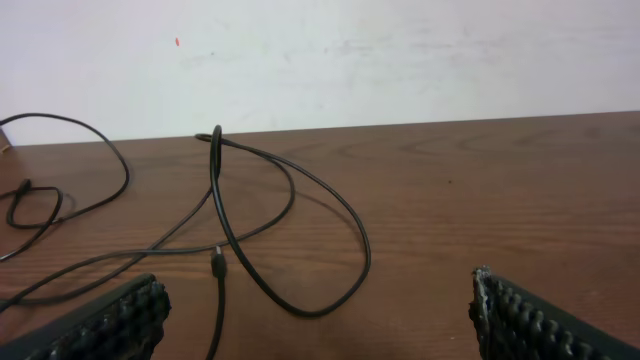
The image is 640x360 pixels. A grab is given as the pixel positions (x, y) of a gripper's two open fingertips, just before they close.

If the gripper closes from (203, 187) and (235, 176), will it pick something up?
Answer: Yes

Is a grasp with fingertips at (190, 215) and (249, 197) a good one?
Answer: Yes

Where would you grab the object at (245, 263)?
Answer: [[200, 188], [236, 179]]

